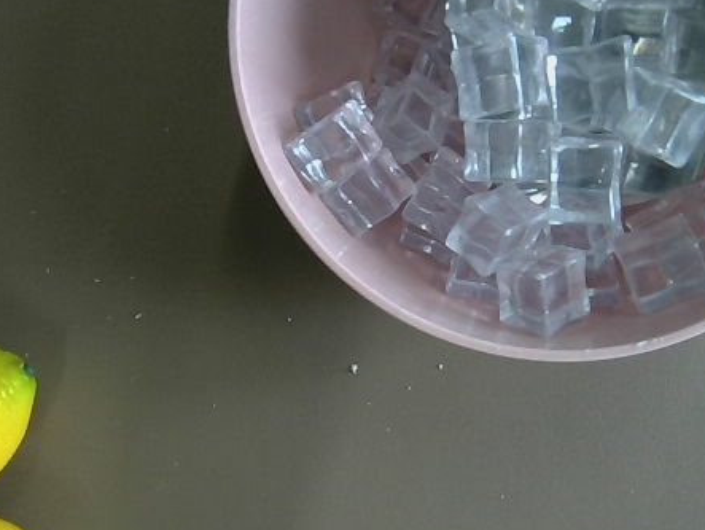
The distance from the camera to pixel column 327, row 245 is 0.231 m.
The distance from the camera to pixel column 333, row 331 is 0.324 m.
The distance from the camera to pixel column 333, row 401 is 0.324 m.
The distance from the camera to pixel column 174, row 518 is 0.328 m.
